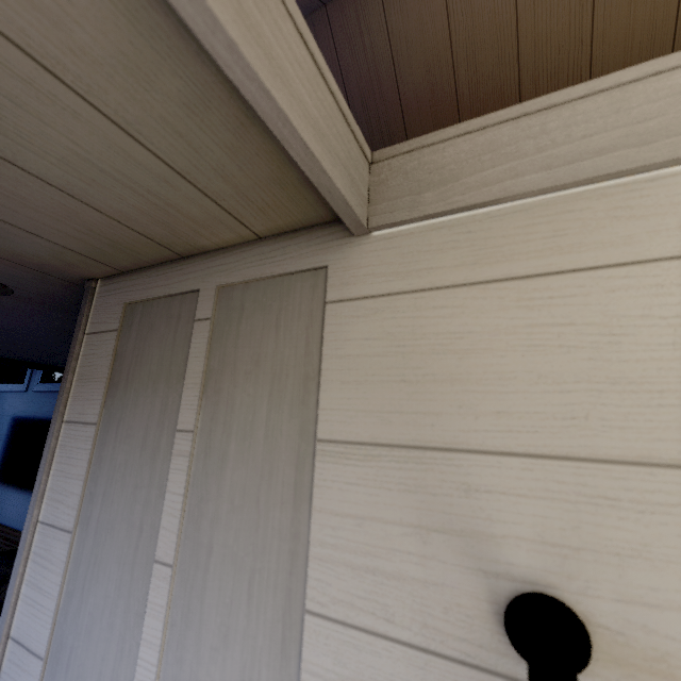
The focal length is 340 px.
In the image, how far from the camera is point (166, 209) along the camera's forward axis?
1.96 ft

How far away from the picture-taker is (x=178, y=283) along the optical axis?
0.76m

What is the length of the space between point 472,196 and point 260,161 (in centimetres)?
30

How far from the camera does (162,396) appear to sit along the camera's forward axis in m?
0.70

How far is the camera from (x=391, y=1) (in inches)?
53.6

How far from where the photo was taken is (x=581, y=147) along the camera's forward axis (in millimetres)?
433

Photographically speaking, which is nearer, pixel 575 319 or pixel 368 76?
pixel 575 319

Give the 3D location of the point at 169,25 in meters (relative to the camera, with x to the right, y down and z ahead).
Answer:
(-0.16, -0.29, 0.32)

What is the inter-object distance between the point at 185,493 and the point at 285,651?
11.3 inches

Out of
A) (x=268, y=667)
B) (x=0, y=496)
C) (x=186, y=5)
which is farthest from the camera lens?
(x=0, y=496)

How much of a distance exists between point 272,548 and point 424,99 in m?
1.76

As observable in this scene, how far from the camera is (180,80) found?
1.21ft

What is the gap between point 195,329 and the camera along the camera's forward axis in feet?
2.29

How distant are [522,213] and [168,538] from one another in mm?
764

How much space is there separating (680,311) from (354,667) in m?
0.55

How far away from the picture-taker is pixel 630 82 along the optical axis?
427mm

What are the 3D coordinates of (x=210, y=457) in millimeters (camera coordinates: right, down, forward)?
(-231, 207, 604)

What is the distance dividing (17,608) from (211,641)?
55 cm

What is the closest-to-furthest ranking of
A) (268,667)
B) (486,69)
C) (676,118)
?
(676,118), (268,667), (486,69)

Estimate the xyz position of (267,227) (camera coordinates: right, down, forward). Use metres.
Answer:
(-0.14, -0.21, 0.63)

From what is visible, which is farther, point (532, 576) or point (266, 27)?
point (532, 576)

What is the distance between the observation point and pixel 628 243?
0.40 metres

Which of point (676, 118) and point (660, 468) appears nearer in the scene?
point (660, 468)
